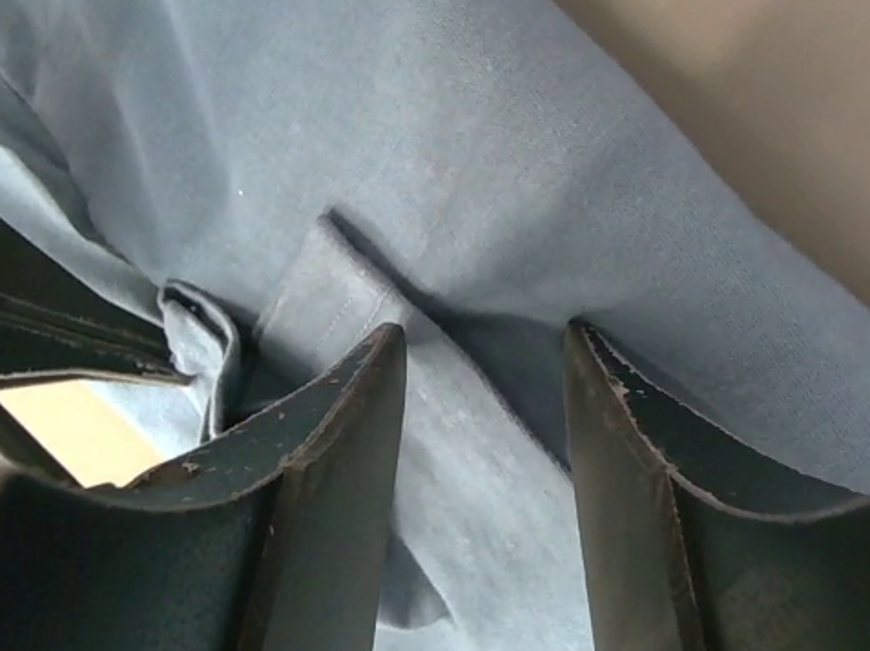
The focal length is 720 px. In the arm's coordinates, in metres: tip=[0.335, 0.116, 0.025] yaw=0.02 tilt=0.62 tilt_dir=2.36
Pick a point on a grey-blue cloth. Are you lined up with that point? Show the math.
Grey-blue cloth: at (214, 26)
Where the gripper would land, going straight down: (486, 339)
Offset right in the image: about -0.062 m
Offset up in the image: about 0.059 m
Image right, in the arm's axes = (cos(yaw), sin(yaw)) = (cos(0.02), sin(0.02)) = (1.000, 0.020)
Image up, in the arm's axes = (-sin(yaw), cos(yaw)) = (-0.020, 1.000)
Move = offset right * image right + offset up * image up = -0.062 * (1.000, 0.020) + 0.059 * (-0.020, 1.000) = (-0.063, 0.058) m
Goal = tip + move = (0.335, 0.116) + (-0.063, 0.058) = (0.272, 0.174) m
Length of the move = sqrt((-0.063)^2 + 0.058^2) = 0.086 m
Lined up (within 0.02 m)? 0.086 >= 0.02, so no
